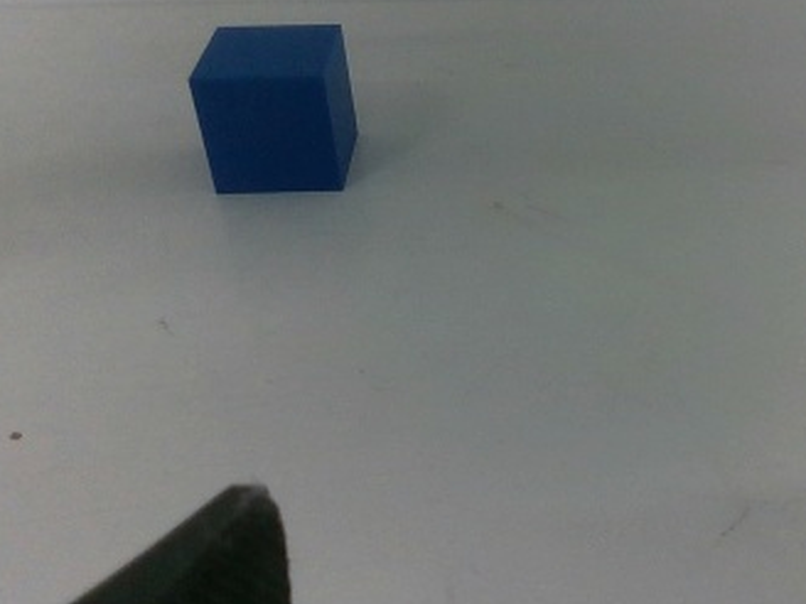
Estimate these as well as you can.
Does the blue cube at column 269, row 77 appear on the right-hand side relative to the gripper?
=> No.
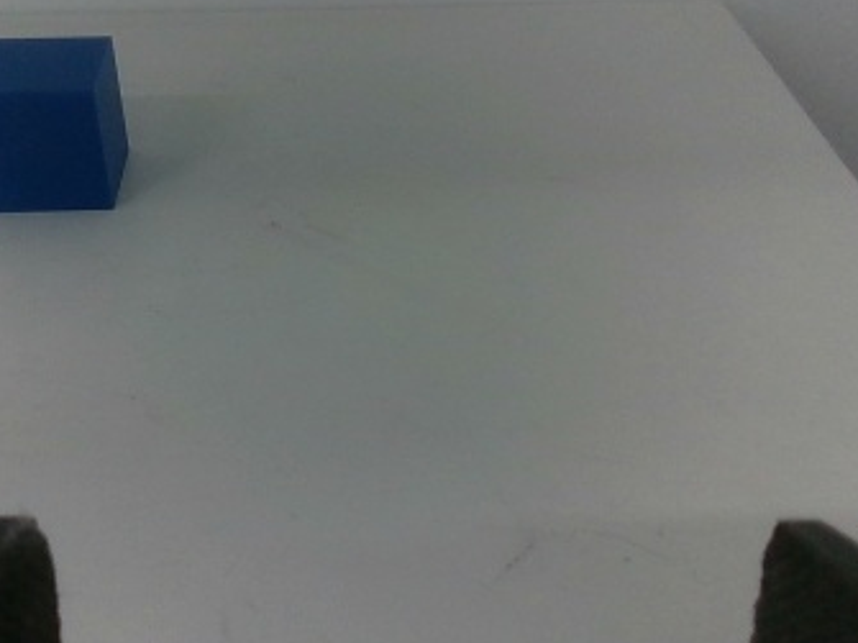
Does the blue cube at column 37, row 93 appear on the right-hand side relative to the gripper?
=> No.
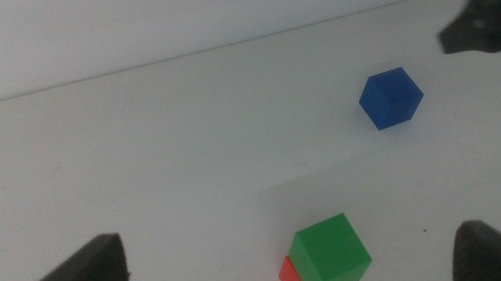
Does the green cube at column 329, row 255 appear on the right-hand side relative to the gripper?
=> Yes.
